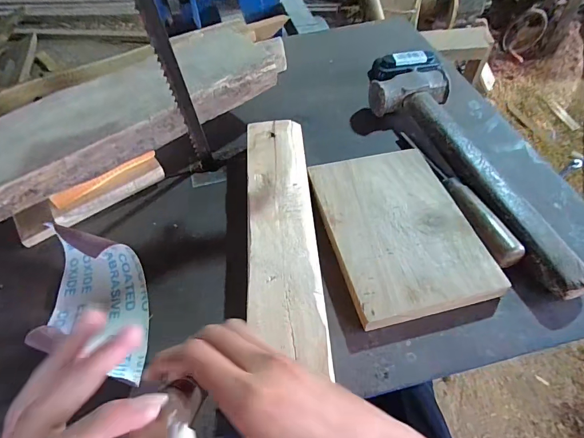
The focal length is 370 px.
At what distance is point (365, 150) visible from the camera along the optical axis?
0.51 meters

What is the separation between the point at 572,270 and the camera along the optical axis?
34.7 cm

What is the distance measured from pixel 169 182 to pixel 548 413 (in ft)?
3.64

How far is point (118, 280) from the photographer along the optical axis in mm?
389

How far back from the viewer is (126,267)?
388 millimetres

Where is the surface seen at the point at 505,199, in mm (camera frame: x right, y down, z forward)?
(231, -21, 404)

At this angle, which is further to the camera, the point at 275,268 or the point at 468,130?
the point at 468,130

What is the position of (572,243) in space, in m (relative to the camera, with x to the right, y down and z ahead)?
(0.304, 0.027, 0.405)

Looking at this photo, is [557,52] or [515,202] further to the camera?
[557,52]

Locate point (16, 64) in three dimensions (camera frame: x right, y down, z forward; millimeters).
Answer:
(-1363, -761, 1809)

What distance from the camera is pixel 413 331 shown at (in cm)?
35.0

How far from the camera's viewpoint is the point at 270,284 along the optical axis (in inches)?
13.74

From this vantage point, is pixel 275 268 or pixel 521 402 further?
pixel 521 402

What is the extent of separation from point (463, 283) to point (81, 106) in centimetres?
45.9

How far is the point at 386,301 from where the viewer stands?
34.7 cm

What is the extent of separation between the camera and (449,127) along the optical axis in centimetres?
47.5

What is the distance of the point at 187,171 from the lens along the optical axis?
0.50 metres

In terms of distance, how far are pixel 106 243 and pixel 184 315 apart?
0.11 metres

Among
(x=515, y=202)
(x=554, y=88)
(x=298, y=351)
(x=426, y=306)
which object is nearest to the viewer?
(x=298, y=351)

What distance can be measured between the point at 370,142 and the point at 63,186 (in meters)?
0.39

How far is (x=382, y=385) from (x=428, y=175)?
24.5 cm

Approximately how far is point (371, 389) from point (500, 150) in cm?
36.7

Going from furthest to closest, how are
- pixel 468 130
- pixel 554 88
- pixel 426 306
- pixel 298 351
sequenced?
pixel 554 88 → pixel 468 130 → pixel 426 306 → pixel 298 351
